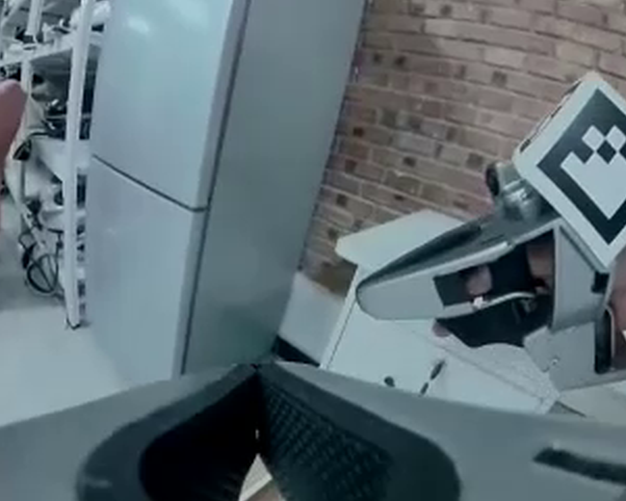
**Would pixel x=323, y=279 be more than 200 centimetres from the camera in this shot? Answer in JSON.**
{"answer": false}

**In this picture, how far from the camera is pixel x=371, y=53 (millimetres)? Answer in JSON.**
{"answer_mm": 910}

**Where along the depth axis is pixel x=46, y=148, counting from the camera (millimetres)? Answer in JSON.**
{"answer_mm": 940}

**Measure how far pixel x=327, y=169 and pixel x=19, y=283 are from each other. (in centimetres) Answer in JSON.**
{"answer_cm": 143.7}

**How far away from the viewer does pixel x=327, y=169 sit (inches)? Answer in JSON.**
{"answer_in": 42.7}

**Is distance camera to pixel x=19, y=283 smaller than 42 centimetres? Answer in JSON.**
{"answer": false}

